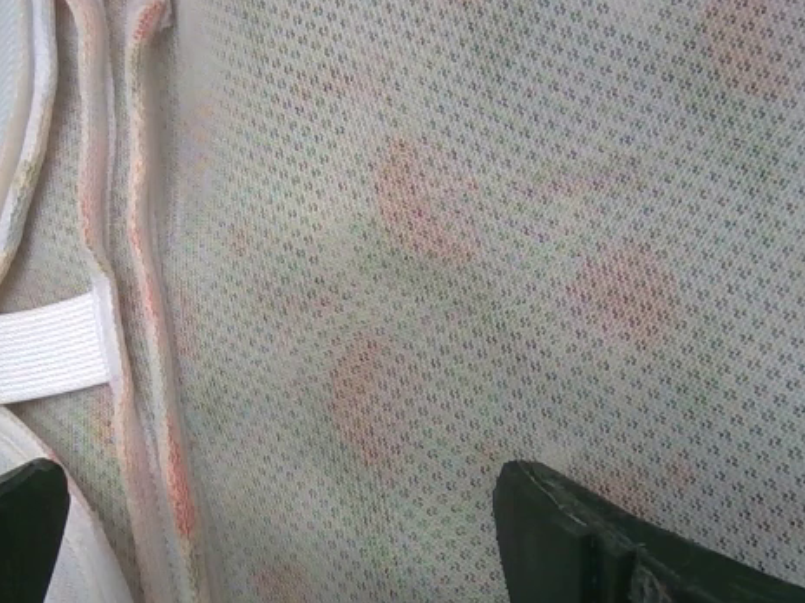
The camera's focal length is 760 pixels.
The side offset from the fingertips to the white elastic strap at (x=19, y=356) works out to 6.4 cm to the left.
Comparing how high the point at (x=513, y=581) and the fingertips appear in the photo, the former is lower.
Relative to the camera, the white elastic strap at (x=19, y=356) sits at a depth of 18.3 cm.
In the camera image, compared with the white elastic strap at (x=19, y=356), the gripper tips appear lower.
